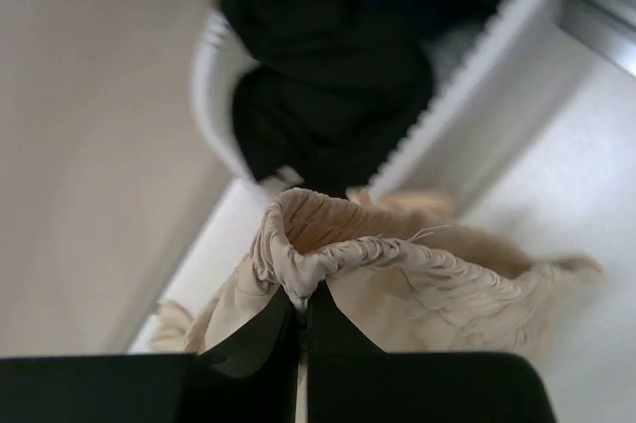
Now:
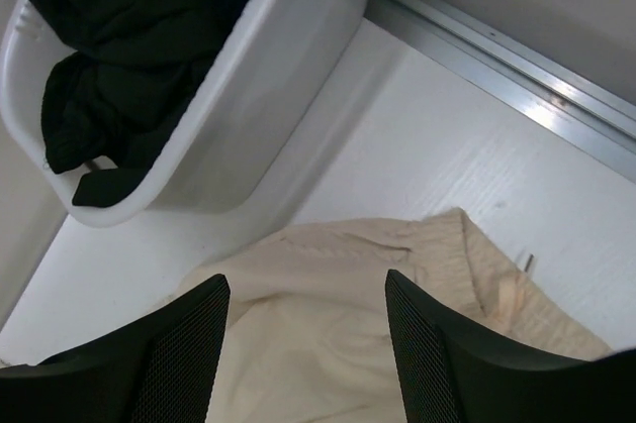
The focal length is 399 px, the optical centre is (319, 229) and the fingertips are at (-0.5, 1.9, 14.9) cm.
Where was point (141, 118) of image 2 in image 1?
[328, 134]
